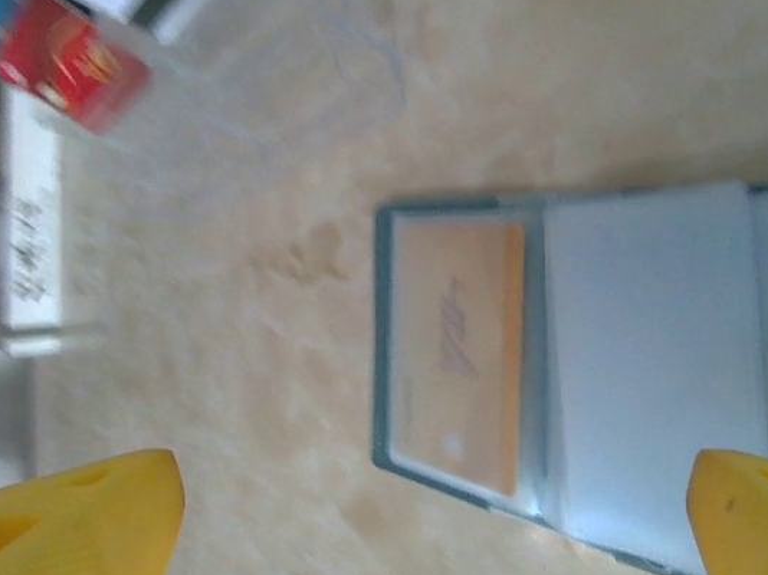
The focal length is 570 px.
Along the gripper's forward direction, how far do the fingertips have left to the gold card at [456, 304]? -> 0.096 m from the fingertips.
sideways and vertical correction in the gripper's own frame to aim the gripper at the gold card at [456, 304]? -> Move the gripper 0.008 m right and 0.021 m down.
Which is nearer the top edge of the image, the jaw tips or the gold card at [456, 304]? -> The gold card at [456, 304] is closer to the top edge than the jaw tips.
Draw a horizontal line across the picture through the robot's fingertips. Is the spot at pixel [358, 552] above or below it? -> In the picture, the spot at pixel [358, 552] is below the robot's fingertips.
